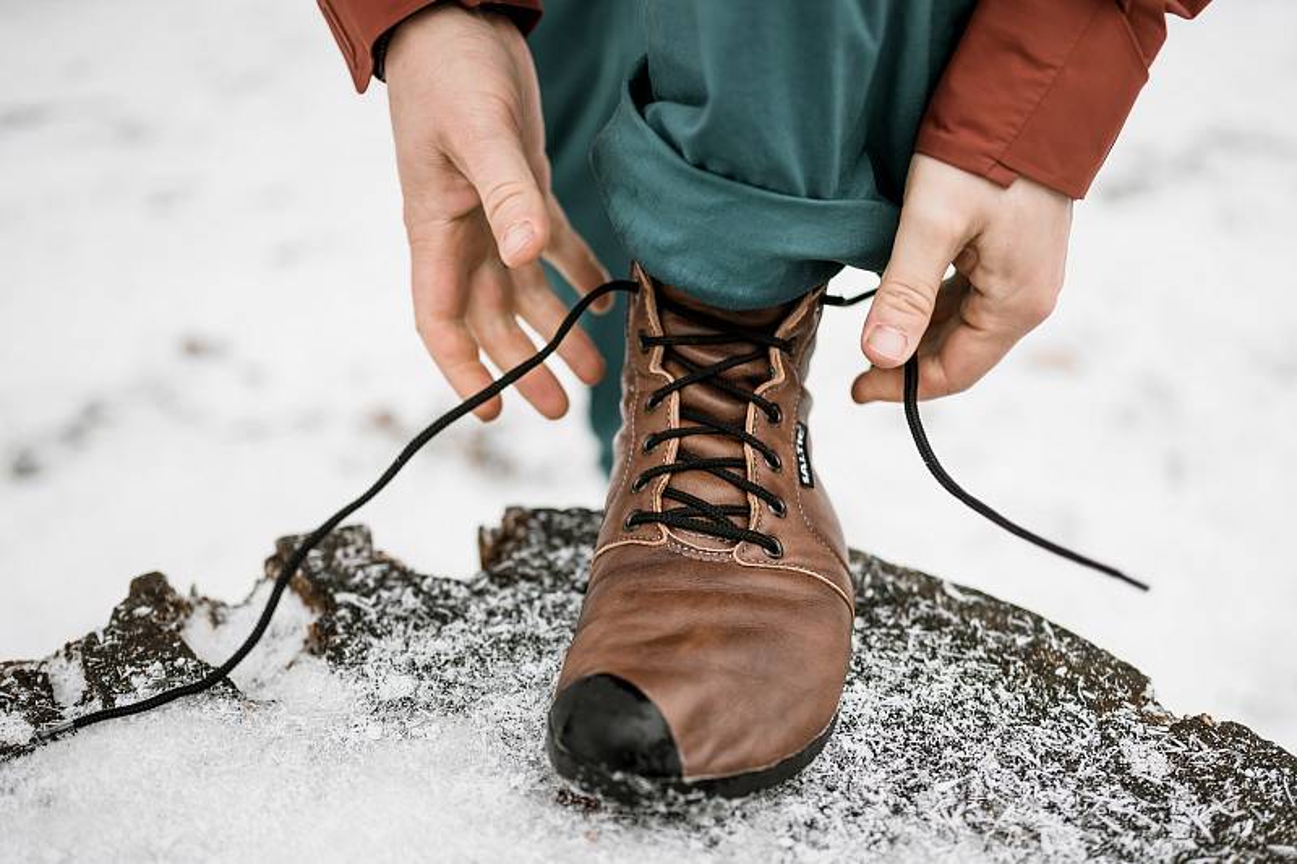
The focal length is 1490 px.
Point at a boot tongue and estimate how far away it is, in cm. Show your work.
Location: (714, 396)
Endpoints: (714, 308), (714, 545)
Apparent span = 545 − 308 = 237 px
Real span ≈ 10.0 cm
Depth = focal length × real span ÷ apparent span = 1490 × 10.0 ÷ 237 = 62.9 cm
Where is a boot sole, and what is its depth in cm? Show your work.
Location: (678, 787)
Endpoints: (565, 777), (817, 754)
Apparent span = √((817 − 565)² + (777 − 754)²) = 253 px
Real span ≈ 8.8 cm
Depth = focal length × real span ÷ apparent span = 1490 × 8.8 ÷ 253 = 51.8 cm
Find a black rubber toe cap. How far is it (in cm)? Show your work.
Location: (613, 728)
Endpoints: (555, 699), (680, 762)
Apparent span = √((680 − 555)² + (762 − 699)²) = 140 px
Real span ≈ 4.8 cm
Depth = focal length × real span ÷ apparent span = 1490 × 4.8 ÷ 140 = 51.1 cm
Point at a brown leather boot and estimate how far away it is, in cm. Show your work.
Location: (707, 564)
Endpoints: (688, 788), (731, 312)
Apparent span = √((731 − 688)² + (788 − 312)²) = 478 px
Real span ≈ 18.6 cm
Depth = focal length × real span ÷ apparent span = 1490 × 18.6 ÷ 478 = 58.0 cm
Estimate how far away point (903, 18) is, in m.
0.562
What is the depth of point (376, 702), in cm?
59.6
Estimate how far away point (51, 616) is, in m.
0.822
